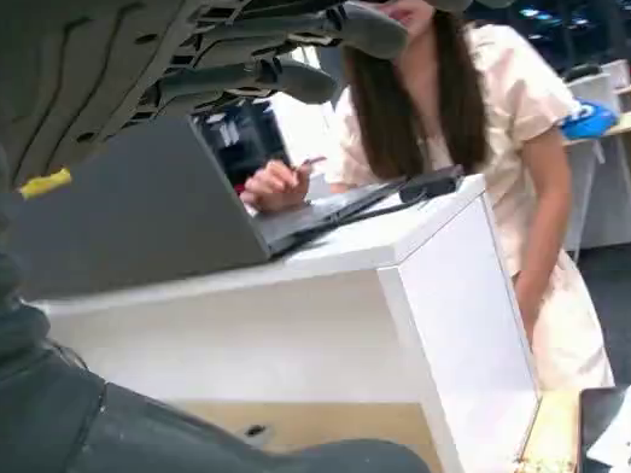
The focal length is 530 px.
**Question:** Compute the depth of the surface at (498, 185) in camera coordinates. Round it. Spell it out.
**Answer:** Seventy-five centimetres.

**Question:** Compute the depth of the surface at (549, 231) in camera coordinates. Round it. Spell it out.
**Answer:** Seventy-two centimetres.

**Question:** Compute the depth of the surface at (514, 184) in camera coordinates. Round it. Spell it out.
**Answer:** Seventy-five centimetres.

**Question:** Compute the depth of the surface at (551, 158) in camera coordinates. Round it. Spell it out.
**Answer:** Seventy-two centimetres.

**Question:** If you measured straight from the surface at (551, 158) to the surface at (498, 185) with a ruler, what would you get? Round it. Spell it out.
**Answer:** Eight centimetres.

